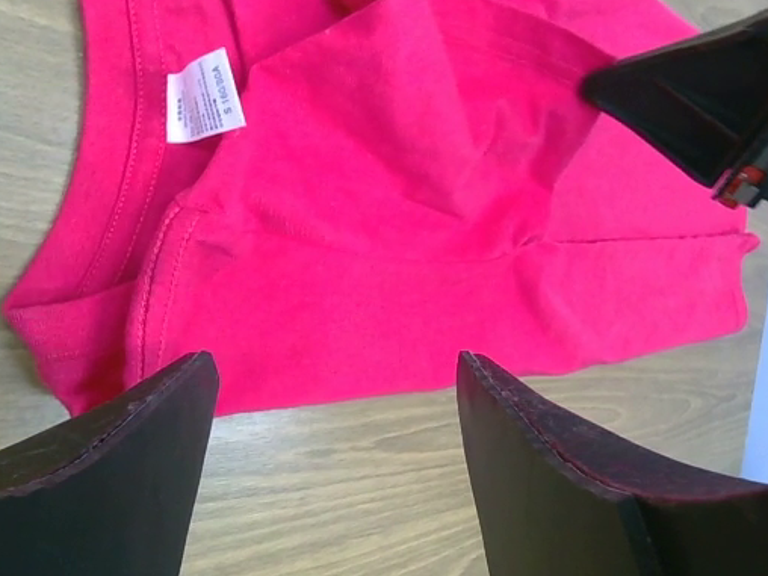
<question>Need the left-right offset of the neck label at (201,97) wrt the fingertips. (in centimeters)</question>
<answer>left by 4.8</answer>
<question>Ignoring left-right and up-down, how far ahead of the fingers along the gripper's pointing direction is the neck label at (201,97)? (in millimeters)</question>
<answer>102</answer>
